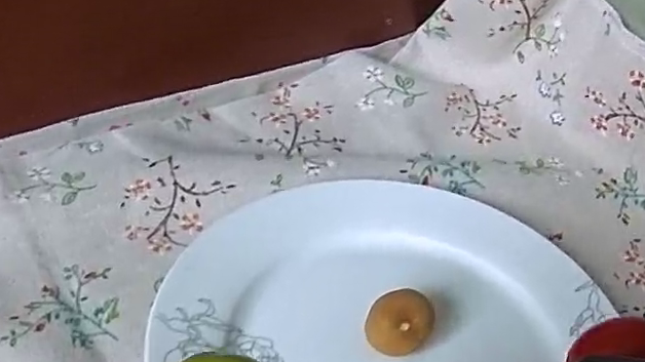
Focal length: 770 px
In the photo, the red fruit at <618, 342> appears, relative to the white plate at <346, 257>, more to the right.
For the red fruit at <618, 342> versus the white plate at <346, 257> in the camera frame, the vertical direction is down.
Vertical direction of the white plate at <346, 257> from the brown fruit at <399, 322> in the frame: up
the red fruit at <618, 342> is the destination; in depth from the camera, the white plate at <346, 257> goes closer
